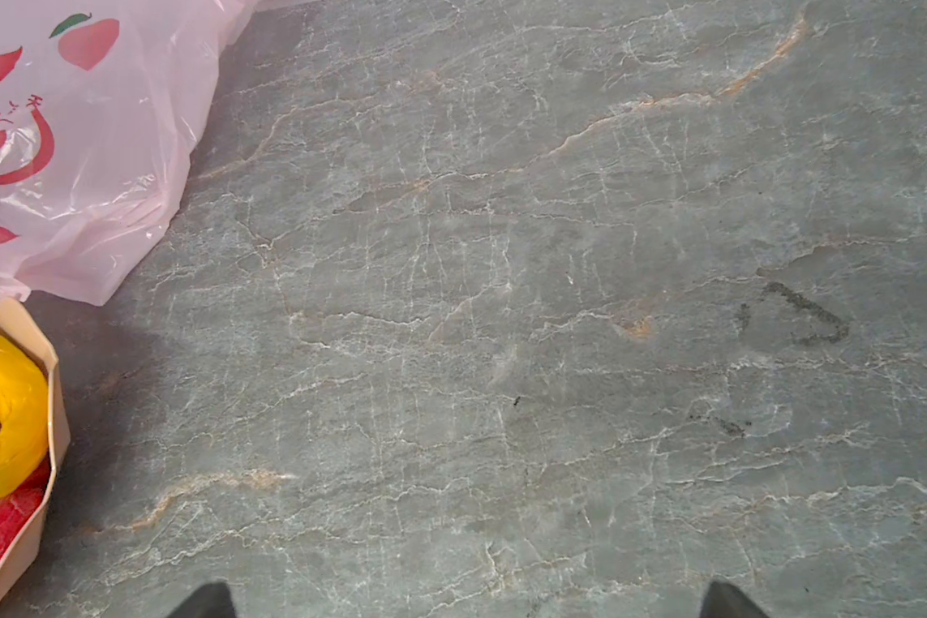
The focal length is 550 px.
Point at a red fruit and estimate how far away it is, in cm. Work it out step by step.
Location: (85, 46)
Edge pixels: (61, 56), (117, 37)
Size in the image = sqrt((117 - 61)^2 + (56 - 37)^2) = 59 px
Physical size: about 4.6 cm
Distance = focal length * physical size / size in the image = 550 * 4.6 / 59 = 42.9 cm
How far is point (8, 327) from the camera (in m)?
0.390
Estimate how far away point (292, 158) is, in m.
0.444
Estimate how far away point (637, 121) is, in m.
0.352
